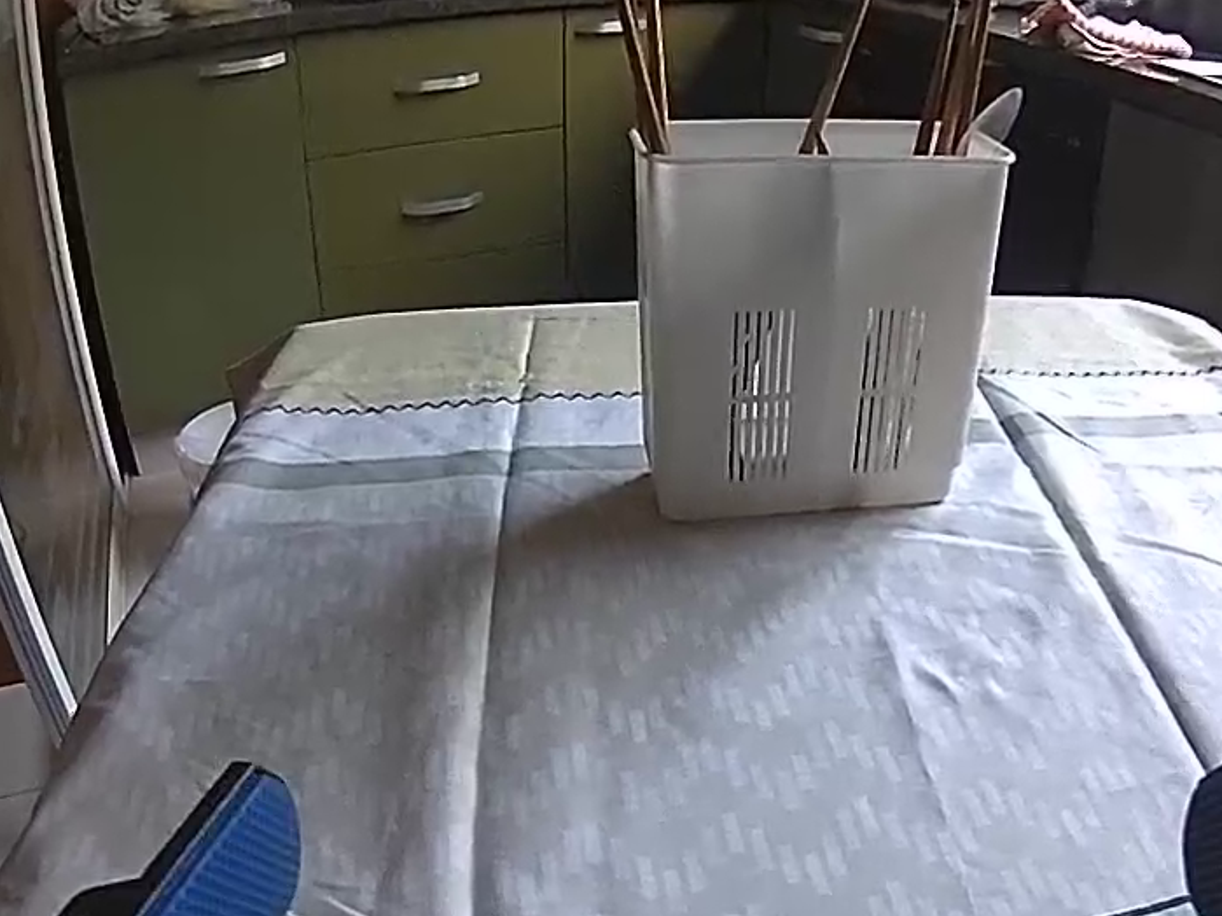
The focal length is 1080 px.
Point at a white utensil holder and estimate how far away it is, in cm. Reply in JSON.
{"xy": [812, 291], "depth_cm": 40.6}
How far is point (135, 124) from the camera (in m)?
1.480
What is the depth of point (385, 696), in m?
0.355
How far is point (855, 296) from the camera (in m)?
0.410
